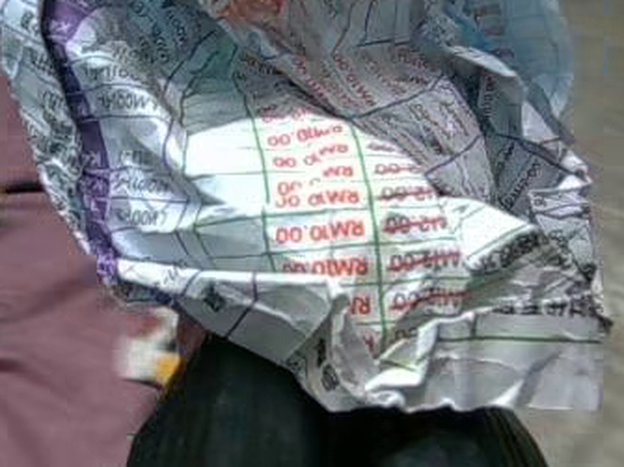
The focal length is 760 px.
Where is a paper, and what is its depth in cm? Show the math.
Location: (280, 40)
Opposite edges: (14, 96), (568, 92)
Size in the image = √((568 - 14)² + (96 - 92)²) = 554 px
Actual size ≈ 6.9 cm
Distance = focal length · actual size / size in the image = 760 · 6.9 / 554 = 9.5 cm
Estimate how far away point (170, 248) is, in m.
0.074
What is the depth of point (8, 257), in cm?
71.0
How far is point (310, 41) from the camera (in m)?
0.091
